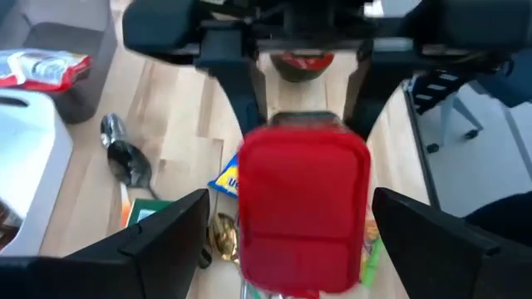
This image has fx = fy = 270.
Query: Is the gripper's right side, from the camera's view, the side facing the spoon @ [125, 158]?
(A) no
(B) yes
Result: (A)
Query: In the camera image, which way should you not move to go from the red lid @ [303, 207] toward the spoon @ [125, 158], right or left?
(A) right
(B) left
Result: (A)
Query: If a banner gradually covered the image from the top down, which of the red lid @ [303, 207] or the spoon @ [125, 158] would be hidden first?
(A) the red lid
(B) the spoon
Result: (B)
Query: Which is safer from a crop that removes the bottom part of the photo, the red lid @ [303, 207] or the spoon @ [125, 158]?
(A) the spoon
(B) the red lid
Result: (A)
